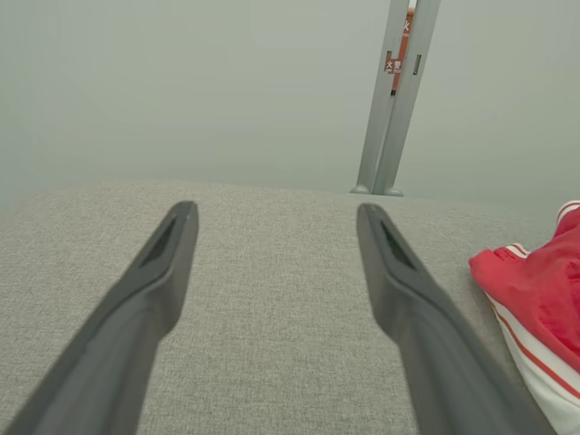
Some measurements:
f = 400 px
In this image, which is closer: the surface at <246, 244> or the surface at <31, 333>? Format: JSON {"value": "surface at <31, 333>"}
Give the depth of the surface at <551, 77> relative to the camera. (in mm) Format: JSON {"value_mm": 713}
More than 500 mm between the camera and the surface at <548, 205>? Format: JSON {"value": true}
Does the surface at <250, 153> sit beyond the 1000 mm mark from the camera? Format: JSON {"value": false}
